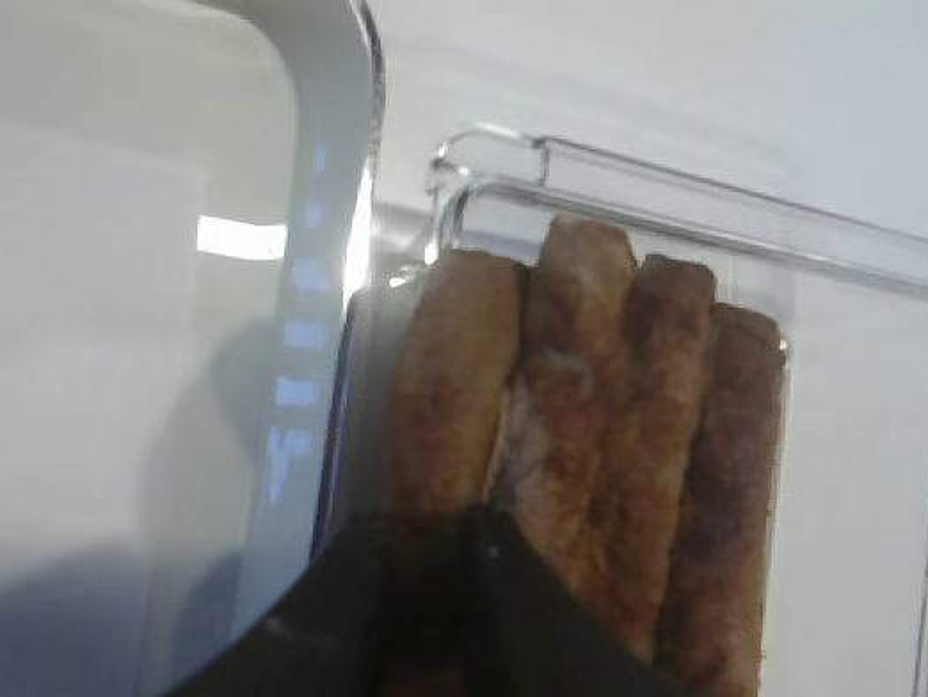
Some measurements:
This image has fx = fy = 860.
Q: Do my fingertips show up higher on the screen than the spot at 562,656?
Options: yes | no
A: yes
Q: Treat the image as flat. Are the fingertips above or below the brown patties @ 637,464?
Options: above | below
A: below
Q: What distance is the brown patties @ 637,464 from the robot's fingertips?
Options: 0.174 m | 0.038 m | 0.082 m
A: 0.038 m
